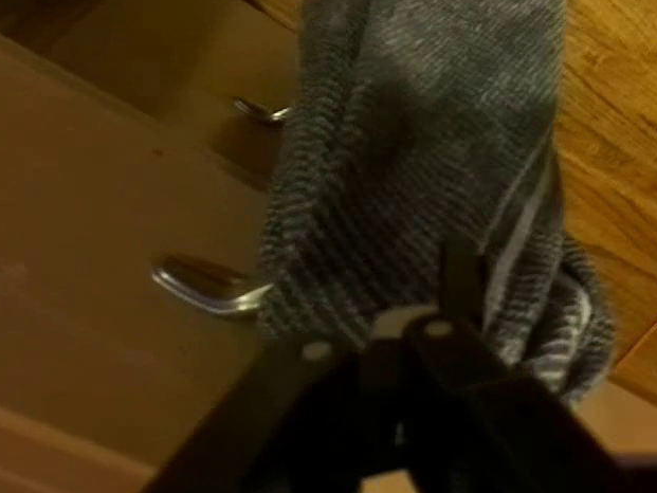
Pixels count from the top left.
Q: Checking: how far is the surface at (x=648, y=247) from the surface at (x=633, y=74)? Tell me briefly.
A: Around 28.4 cm.
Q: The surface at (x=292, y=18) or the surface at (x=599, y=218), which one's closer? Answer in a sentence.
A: That would be the surface at (x=292, y=18).
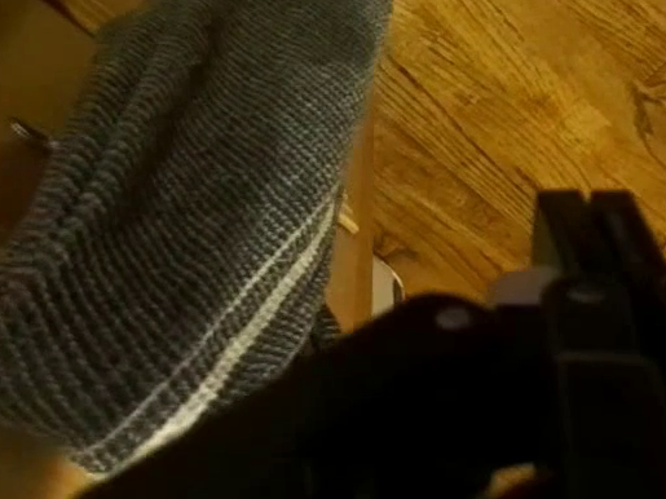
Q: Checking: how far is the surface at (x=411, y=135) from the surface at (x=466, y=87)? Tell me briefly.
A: Around 8.6 cm.
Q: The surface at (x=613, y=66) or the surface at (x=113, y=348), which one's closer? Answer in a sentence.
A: That would be the surface at (x=113, y=348).
